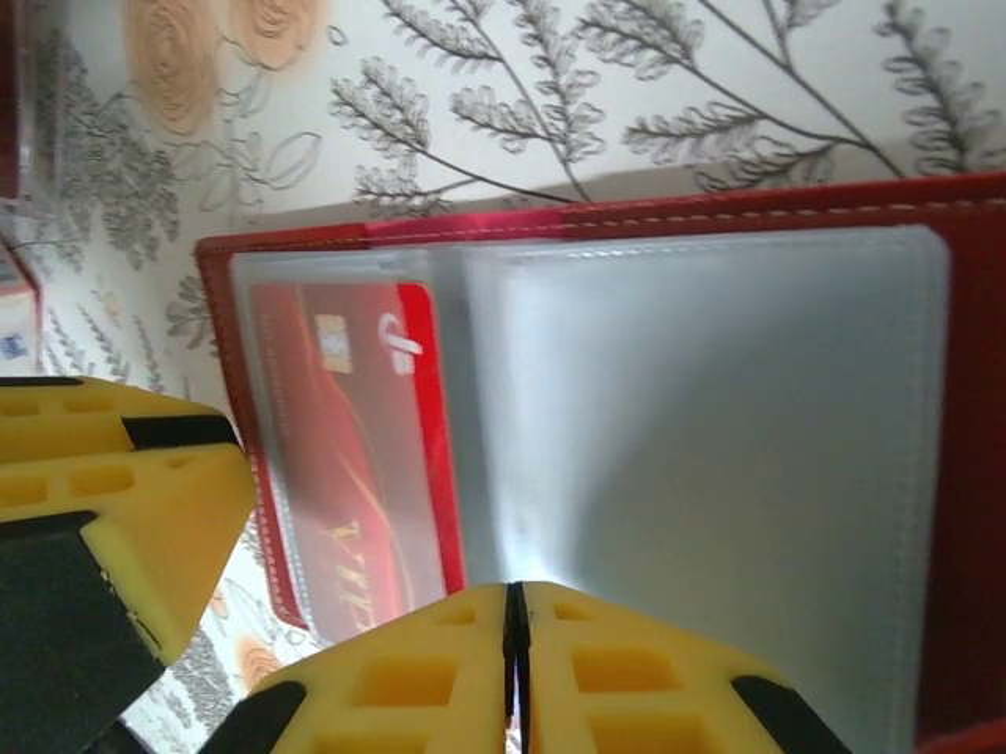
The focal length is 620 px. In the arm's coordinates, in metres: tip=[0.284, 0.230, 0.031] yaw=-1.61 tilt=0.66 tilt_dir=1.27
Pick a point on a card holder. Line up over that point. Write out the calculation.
Card holder: at (978, 472)
Going straight down, the gripper lands at: (561, 569)
Offset right in the picture ≈ 0.053 m
Offset up in the picture ≈ 0.031 m
Picture right, in the arm's axes = (cos(yaw), sin(yaw)) = (cos(-1.61), sin(-1.61)) = (-0.039, -0.999)
Picture up, in the arm's axes = (-sin(yaw), cos(yaw)) = (0.999, -0.039)
Move = offset right × picture right + offset up × picture up = 0.053 × (-0.039, -0.999) + 0.031 × (0.999, -0.039) = (0.029, -0.054) m
New position = tip + move = (0.284, 0.230) + (0.029, -0.054) = (0.313, 0.176) m
Length of the move = √(0.029² + (-0.054)²) = 0.061 m
Lined up before moving (within 0.02 m)? 0.061 ≥ 0.02, so no
